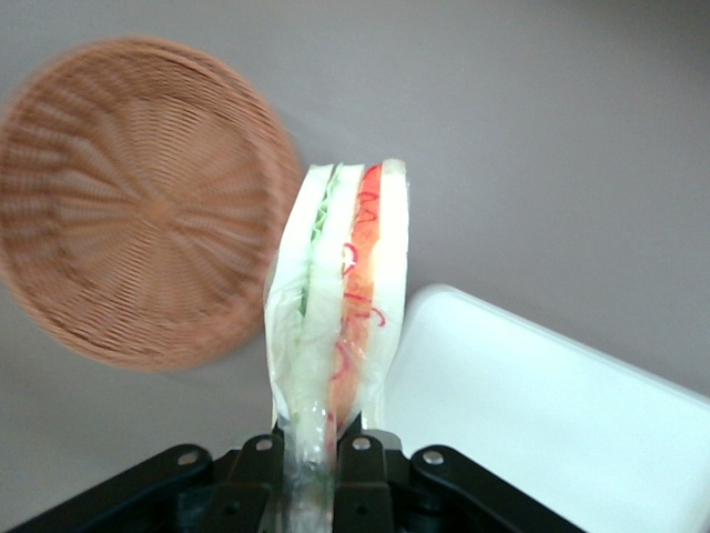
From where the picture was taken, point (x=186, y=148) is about 0.411 m away.
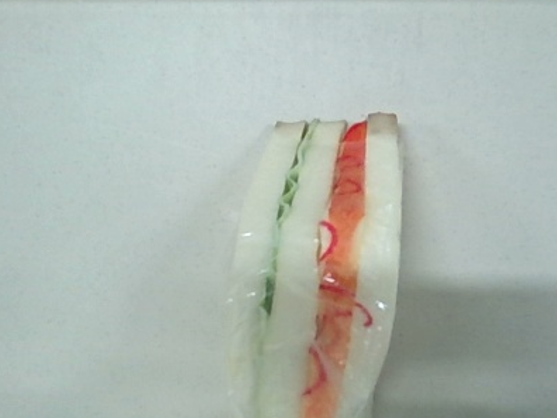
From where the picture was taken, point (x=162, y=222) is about 0.224 m away.
